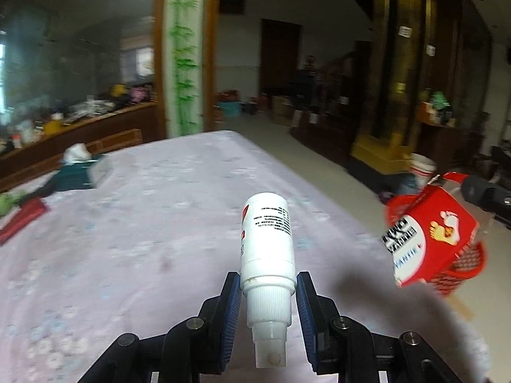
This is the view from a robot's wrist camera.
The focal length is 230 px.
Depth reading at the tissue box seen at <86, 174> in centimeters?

40.5

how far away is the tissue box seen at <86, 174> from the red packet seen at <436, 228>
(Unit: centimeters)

61.1

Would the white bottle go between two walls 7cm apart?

Yes

